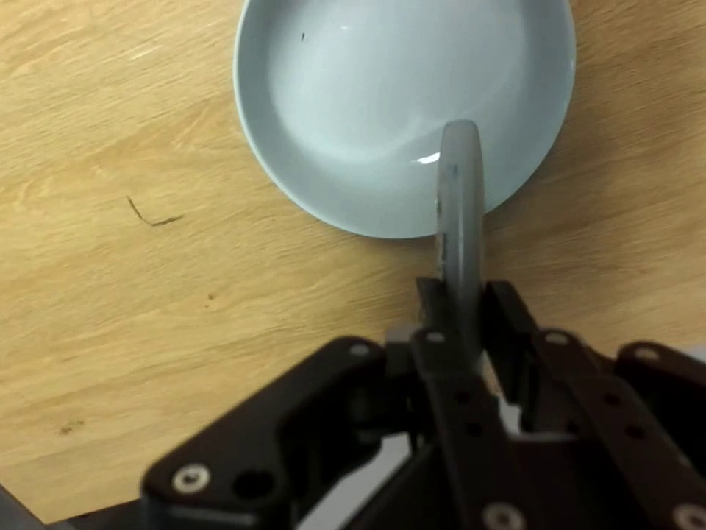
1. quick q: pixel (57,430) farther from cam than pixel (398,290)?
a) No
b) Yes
b
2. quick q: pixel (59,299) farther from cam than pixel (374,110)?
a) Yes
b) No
a
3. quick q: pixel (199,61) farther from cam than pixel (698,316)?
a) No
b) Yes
a
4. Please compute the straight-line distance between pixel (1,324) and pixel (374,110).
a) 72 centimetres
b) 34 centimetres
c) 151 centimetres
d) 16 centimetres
b
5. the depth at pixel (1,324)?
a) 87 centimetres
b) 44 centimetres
b
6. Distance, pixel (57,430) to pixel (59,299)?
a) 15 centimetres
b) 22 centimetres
a
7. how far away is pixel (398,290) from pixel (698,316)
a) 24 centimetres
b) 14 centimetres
a
